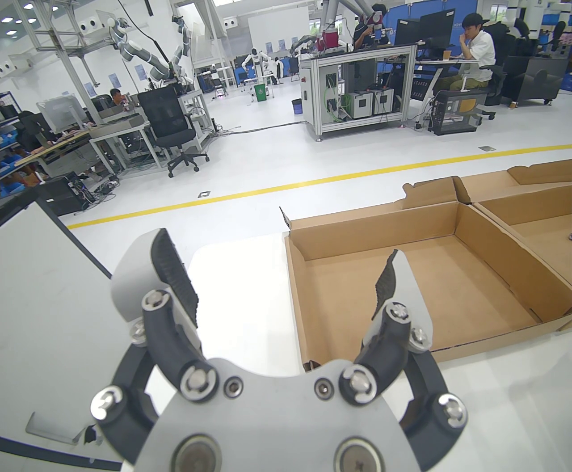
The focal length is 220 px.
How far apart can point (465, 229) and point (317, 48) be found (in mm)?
3413

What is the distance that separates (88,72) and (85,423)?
17.360 feet

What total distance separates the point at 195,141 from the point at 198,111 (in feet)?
3.164

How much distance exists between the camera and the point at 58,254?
1.398 feet

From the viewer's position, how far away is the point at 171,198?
2.382 meters

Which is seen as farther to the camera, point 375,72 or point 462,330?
point 375,72

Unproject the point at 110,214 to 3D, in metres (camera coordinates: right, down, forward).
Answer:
(-1.962, -0.288, 2.405)

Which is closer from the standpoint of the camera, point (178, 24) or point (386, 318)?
point (386, 318)

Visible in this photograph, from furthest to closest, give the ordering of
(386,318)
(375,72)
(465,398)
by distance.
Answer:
(375,72)
(465,398)
(386,318)

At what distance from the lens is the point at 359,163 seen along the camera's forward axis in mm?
2242

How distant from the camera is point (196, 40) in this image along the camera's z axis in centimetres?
457.5

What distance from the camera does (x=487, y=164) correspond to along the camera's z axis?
1.845 meters

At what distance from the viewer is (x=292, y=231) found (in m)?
0.388

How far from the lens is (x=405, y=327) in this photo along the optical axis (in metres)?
0.074

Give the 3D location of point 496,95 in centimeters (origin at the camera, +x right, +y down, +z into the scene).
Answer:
(313.0, -206.2, 274.0)

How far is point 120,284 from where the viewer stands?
0.085m

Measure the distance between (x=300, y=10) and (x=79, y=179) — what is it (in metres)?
5.743

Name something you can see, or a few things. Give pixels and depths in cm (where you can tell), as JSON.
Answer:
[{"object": "black mesh office chair", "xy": [171, 120]}, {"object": "pale glossy floor", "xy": [267, 151], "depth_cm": 292.1}]
